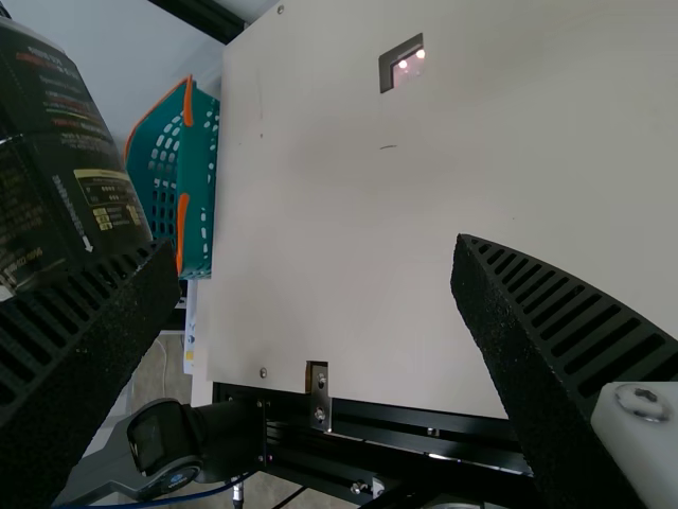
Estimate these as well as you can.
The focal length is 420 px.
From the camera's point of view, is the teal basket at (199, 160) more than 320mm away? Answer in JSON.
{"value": true}

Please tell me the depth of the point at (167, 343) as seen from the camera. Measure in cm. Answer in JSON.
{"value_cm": 229.7}

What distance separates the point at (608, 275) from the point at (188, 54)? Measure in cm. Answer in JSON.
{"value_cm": 87.1}

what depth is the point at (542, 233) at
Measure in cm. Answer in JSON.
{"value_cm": 35.3}

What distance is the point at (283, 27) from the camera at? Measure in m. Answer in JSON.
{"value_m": 0.653}

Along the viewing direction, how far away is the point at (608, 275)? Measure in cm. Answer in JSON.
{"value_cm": 31.7}

